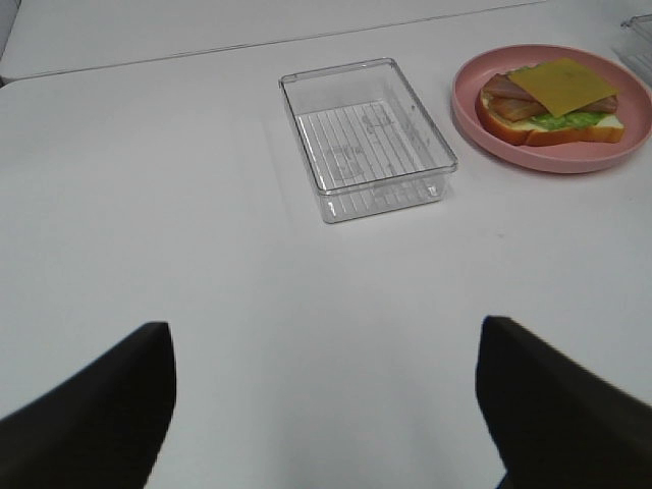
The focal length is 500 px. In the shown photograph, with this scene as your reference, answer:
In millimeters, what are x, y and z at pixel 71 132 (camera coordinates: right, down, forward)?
(-287, -102, 577)

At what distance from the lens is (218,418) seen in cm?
35.7

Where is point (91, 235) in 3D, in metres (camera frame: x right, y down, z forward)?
(-0.218, 0.013, 0.474)

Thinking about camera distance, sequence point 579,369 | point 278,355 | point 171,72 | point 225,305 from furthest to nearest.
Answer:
1. point 171,72
2. point 225,305
3. point 278,355
4. point 579,369

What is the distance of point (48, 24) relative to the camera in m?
0.744

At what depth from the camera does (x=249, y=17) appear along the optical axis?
2.449 feet

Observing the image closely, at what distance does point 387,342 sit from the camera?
39.3cm

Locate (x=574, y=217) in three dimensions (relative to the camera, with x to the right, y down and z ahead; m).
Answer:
(0.234, -0.004, 0.476)

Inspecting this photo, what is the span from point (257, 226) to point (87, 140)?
24.1 cm

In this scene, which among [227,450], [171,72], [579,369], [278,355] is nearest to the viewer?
[579,369]

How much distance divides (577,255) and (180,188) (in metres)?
0.380

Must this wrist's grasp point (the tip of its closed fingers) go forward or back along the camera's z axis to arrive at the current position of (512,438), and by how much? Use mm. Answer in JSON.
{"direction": "back", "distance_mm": 17}

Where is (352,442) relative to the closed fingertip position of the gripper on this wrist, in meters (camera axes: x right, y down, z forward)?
(0.020, 0.118, 0.223)

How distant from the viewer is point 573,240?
1.497 ft

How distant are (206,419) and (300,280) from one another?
0.133 metres

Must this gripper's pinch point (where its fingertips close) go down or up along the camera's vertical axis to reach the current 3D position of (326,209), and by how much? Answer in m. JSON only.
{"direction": "up", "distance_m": 0.044}

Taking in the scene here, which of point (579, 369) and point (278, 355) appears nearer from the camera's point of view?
point (579, 369)

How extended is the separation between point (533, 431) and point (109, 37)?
0.772 metres

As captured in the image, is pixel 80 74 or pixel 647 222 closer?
pixel 647 222

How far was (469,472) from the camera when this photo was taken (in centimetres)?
33.0

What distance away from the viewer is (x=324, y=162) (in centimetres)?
53.5

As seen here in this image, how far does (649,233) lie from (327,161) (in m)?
0.310

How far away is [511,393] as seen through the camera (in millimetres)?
103

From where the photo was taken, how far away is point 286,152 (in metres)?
0.547

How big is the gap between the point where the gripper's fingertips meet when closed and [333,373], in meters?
0.269

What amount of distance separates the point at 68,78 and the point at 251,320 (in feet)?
1.462

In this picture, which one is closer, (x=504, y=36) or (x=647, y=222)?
(x=647, y=222)
